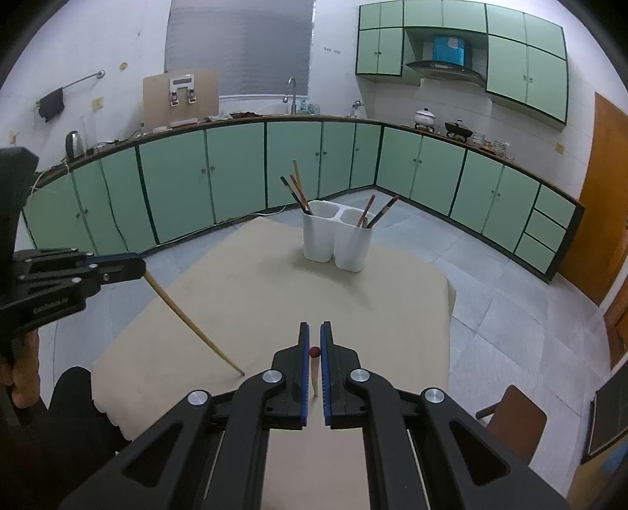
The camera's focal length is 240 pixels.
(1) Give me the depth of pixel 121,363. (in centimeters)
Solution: 29.8 cm
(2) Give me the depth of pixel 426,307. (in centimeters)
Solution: 46.0 cm
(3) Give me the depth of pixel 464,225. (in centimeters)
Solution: 192.6 cm
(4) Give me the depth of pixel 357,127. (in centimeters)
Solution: 196.1 cm
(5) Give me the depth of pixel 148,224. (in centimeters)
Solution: 126.3 cm
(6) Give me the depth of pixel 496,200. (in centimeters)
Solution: 156.8 cm
